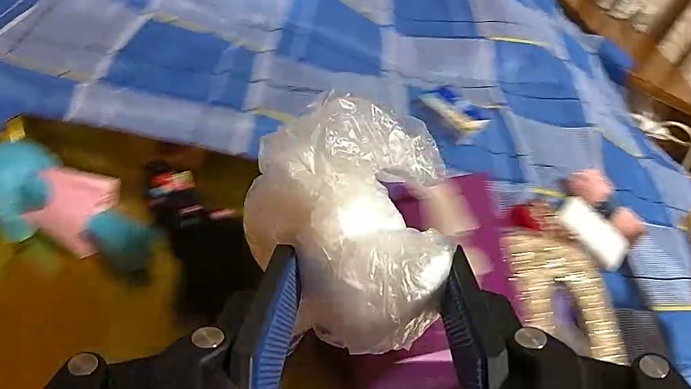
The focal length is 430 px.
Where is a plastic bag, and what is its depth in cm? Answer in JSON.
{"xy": [370, 273], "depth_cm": 11.4}
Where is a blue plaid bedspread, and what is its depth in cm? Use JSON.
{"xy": [174, 15], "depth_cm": 49.3}
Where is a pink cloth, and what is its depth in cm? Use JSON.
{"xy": [77, 195], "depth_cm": 23.0}
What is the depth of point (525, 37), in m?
0.694
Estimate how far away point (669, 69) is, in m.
1.206
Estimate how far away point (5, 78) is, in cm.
31.6
